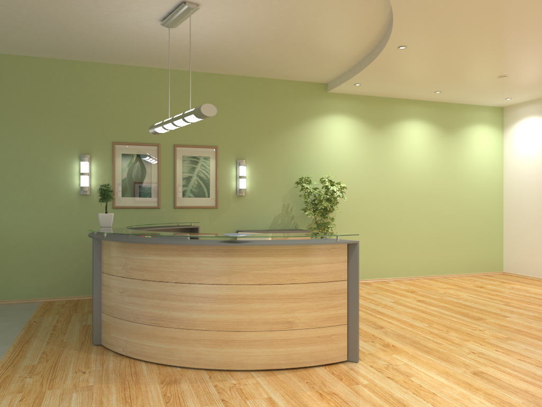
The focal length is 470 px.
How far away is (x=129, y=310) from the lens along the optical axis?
14.0ft

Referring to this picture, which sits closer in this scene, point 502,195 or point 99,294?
point 99,294

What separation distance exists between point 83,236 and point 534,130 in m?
8.10

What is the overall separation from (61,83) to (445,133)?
6.75m

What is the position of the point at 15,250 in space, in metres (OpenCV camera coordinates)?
(-3.61, 0.67, 6.62)

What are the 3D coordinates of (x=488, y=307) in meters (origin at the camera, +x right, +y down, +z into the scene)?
(2.97, 1.41, 6.41)

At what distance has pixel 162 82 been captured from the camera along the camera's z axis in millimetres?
7274

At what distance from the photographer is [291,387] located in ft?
11.8

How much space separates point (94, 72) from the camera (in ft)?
22.8

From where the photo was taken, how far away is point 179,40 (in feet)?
19.8

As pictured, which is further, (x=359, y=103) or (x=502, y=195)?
(x=502, y=195)

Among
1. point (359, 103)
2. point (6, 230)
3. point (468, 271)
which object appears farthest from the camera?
point (468, 271)

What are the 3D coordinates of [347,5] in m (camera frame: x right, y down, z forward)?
(0.81, -2.09, 4.95)

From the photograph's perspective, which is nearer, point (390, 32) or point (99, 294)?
point (99, 294)

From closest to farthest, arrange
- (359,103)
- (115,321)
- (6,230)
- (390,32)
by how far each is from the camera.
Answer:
(115,321), (390,32), (6,230), (359,103)

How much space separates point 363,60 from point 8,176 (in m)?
5.31

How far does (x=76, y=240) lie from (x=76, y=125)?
1675 millimetres

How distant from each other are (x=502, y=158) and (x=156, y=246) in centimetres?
787

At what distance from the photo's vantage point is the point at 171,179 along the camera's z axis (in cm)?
732

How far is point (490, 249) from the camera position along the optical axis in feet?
30.6

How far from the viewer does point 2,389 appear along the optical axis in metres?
3.54

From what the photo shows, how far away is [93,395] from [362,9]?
4.48 m

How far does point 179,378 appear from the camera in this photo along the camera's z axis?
3.78m
